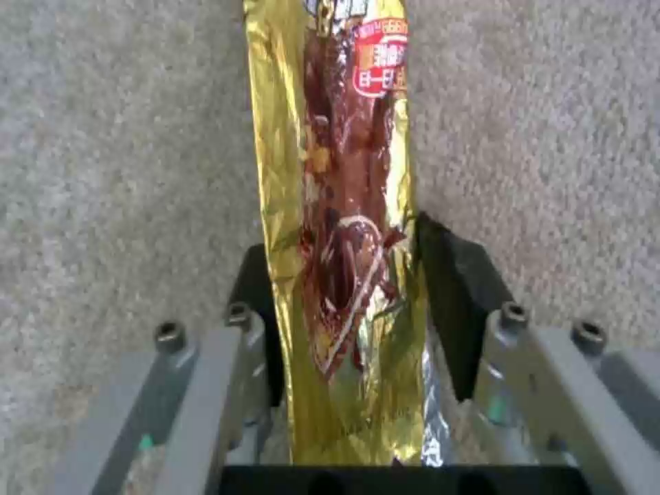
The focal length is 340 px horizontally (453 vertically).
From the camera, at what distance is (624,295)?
0.370ft

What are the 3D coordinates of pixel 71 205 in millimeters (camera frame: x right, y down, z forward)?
(-84, -10, 107)

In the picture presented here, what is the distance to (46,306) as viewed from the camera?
0.349ft

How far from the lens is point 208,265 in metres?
0.12

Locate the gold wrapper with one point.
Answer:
[337,171]

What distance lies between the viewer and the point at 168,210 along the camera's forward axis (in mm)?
111

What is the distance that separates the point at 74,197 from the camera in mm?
107

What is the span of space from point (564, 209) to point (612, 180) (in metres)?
0.02

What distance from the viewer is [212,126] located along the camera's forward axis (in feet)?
0.38

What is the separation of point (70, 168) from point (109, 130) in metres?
0.01

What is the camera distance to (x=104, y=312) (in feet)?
0.35

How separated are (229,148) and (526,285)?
11.1cm

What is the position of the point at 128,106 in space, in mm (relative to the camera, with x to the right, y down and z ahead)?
(-67, -35, 110)

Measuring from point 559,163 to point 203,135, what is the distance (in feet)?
0.41

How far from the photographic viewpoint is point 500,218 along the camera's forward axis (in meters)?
0.12
